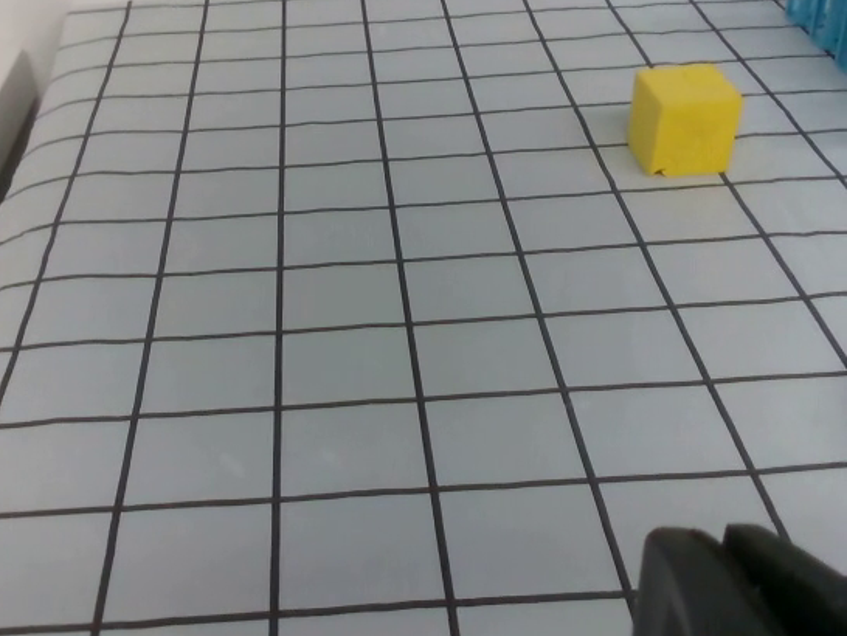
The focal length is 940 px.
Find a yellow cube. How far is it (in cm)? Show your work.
Pixel: (686, 106)
Edge pixels: (684, 65), (684, 174)
Apparent span = 174 - 65 = 109 px
True span ≈ 5.2 cm
Distance = focal length × true span / apparent span = 940 × 5.2 / 109 = 44.8 cm
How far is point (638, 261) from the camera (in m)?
0.402
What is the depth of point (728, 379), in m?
0.343
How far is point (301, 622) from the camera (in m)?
0.271
